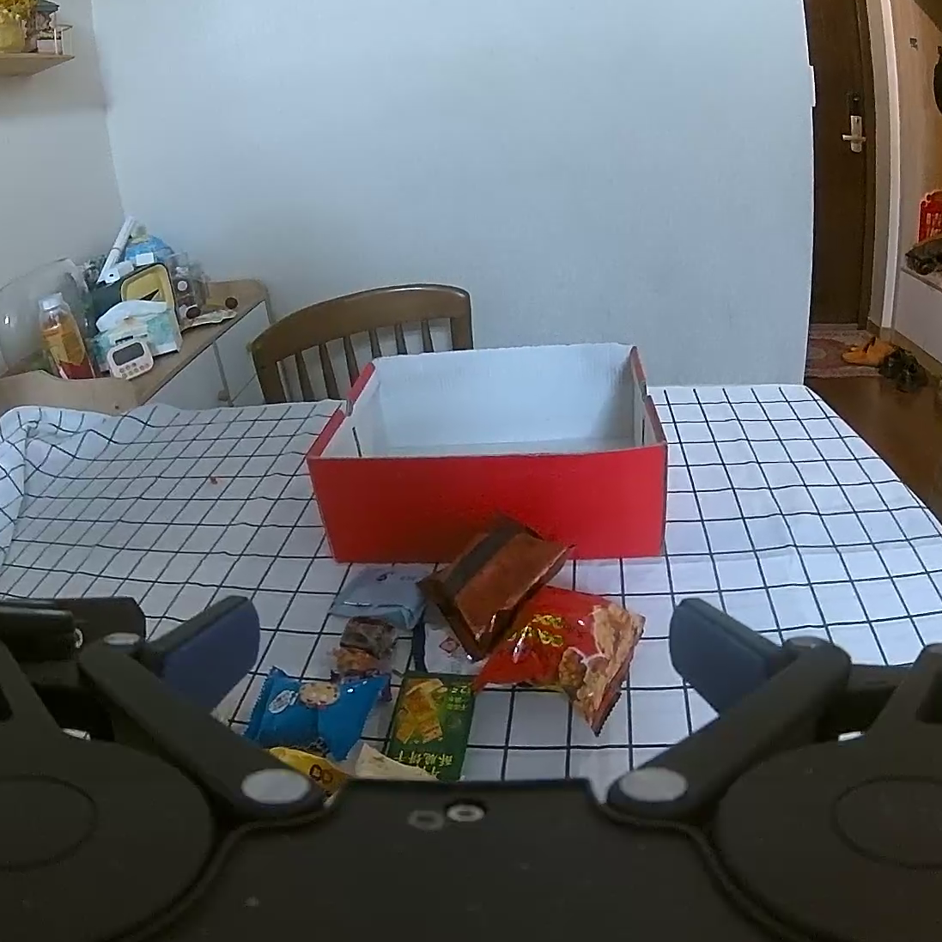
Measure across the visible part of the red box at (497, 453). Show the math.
Real size ≈ 27.3 cm
Endpoints: (307, 458), (666, 449)
Size in the image = √((666 − 307)² + (458 − 449)²) = 359 px
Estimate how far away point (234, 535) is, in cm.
60.2
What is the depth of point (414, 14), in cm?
109.5
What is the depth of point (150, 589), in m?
0.535
